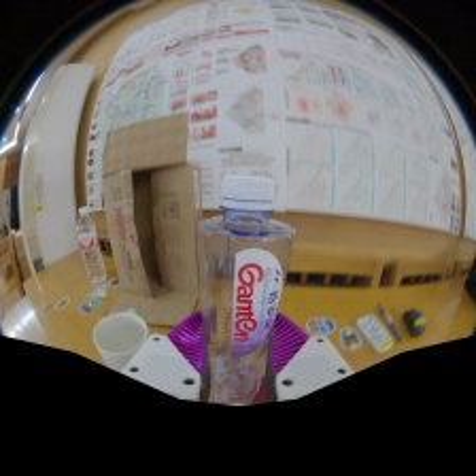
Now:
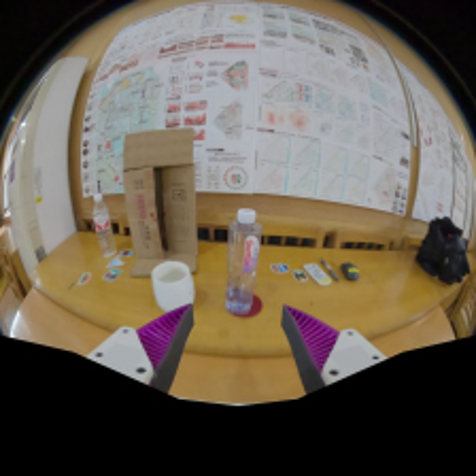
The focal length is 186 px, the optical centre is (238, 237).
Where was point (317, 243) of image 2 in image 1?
[373, 281]
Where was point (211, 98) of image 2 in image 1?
[222, 87]
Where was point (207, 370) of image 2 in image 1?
hidden
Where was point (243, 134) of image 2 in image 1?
[267, 127]
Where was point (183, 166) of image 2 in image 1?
[174, 167]
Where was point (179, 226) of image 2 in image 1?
[173, 255]
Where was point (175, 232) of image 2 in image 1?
[169, 263]
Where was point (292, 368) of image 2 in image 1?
out of view
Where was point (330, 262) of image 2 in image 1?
[390, 310]
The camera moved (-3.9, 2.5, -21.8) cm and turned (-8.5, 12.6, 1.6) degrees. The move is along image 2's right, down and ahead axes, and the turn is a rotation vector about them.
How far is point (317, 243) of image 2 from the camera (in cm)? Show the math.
In image 1: (373, 281)
Lens distortion: too large to triangulate
Depth by eye ≈ 72.3 cm
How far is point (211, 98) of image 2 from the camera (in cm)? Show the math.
In image 1: (222, 87)
Lens distortion: too large to triangulate
Depth by eye ≈ 52.7 cm
